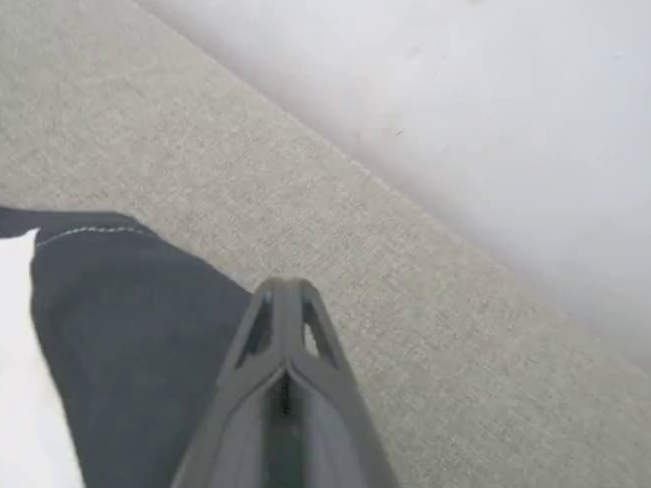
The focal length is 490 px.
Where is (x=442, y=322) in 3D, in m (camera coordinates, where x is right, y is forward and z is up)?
(0.049, 0.216, -0.033)

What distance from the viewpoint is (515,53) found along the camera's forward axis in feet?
0.833

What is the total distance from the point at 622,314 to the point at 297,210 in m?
0.249

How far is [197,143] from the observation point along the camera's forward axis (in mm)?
229

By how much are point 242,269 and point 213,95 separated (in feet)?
0.342

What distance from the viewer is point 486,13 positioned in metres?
0.247

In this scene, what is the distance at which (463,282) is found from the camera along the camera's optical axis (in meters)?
0.232

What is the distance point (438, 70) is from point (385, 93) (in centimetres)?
4.4

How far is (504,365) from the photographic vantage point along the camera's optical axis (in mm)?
213

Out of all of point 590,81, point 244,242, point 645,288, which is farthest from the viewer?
point 645,288

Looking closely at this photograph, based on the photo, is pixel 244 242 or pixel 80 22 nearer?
pixel 244 242

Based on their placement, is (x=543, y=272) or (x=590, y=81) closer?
(x=590, y=81)

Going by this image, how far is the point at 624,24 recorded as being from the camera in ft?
0.711

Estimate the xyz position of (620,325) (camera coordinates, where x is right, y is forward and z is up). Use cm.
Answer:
(19.9, 34.8, -5.5)

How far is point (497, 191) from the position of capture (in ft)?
1.072

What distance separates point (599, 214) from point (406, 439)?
19.3 cm

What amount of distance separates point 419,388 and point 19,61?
0.236 metres

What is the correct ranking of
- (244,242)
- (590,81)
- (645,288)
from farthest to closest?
(645,288), (590,81), (244,242)

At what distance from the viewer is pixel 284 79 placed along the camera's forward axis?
0.365 m

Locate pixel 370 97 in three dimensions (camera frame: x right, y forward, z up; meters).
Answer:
(0.029, 0.331, 0.099)

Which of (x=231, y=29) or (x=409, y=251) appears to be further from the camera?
(x=231, y=29)

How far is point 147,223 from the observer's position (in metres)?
0.197

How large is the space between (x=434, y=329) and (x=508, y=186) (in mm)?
147
